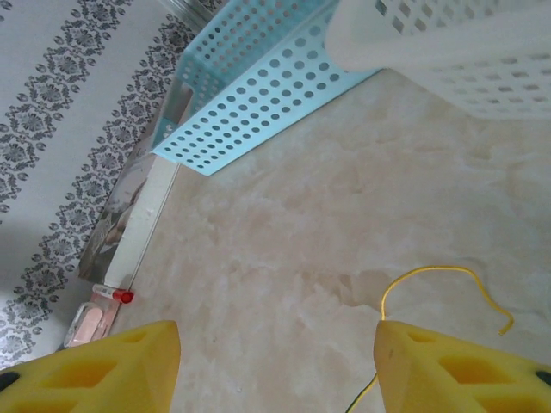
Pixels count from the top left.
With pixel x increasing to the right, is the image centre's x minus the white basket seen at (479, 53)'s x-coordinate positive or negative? negative
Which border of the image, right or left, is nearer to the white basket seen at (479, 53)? right
